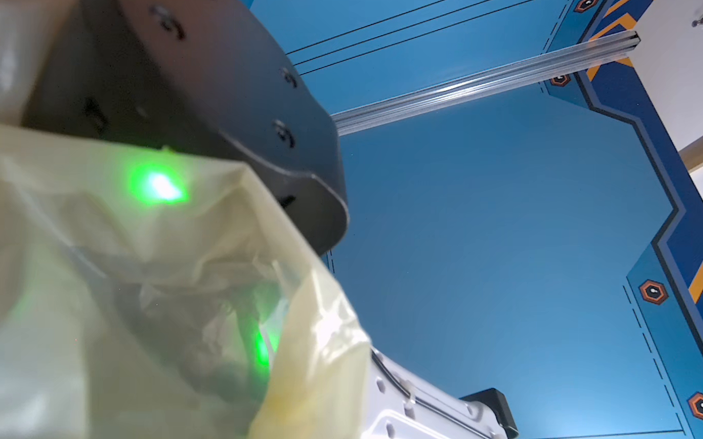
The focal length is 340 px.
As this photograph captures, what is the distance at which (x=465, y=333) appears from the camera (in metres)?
0.831

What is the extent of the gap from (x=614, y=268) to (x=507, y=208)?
22.1cm

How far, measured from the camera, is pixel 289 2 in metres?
0.640

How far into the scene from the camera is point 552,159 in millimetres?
906

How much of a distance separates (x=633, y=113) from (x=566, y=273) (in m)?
0.374

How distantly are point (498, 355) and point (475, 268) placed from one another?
0.179m

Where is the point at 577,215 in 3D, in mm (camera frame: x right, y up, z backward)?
(481, 8, -866)

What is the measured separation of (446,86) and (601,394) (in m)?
0.710

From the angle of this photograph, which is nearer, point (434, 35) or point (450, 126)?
point (434, 35)

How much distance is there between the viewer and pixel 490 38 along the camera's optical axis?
2.777 feet

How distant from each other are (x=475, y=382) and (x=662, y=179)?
55.9cm

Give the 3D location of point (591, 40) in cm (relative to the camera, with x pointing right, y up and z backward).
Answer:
(54.1, 39.0, -92.2)

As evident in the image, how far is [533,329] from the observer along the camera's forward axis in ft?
2.685

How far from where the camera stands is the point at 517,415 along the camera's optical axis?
0.780 metres

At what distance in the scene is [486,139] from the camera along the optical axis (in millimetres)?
945

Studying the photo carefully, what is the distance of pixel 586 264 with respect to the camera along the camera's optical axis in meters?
0.838

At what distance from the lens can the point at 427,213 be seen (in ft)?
3.012

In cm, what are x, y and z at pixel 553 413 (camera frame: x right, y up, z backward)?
(38.9, -36.2, -77.6)

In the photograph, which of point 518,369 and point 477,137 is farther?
point 477,137

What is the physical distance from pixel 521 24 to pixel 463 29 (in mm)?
124
